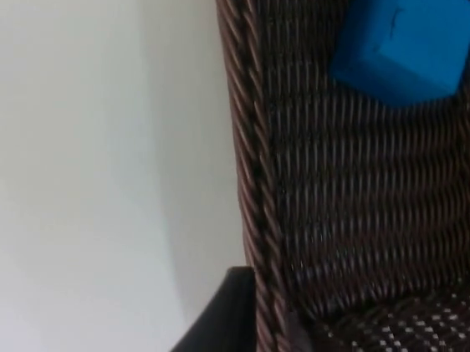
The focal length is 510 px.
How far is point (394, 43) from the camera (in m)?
0.25
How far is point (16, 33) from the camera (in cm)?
25.8
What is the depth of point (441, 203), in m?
0.32
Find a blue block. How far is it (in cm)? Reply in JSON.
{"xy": [406, 35], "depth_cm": 25.1}
